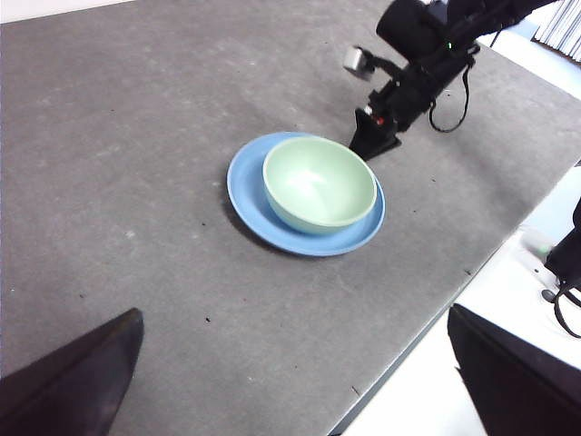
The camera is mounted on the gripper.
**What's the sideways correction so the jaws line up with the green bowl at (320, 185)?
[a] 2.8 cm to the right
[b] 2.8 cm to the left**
a

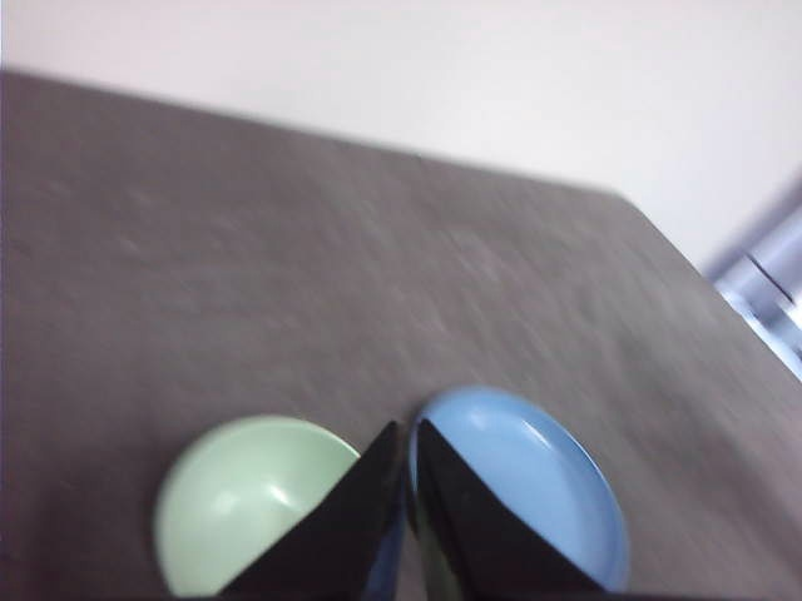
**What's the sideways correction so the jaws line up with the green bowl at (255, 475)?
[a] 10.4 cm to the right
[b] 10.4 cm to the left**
b

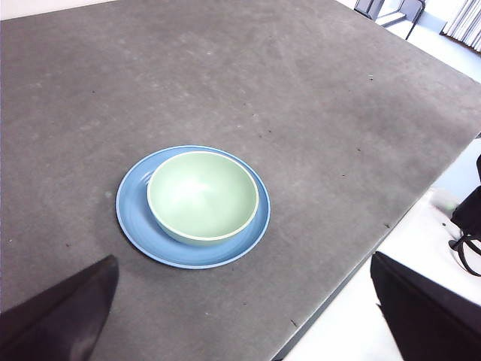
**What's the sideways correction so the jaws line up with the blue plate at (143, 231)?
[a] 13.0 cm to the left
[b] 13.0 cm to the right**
a

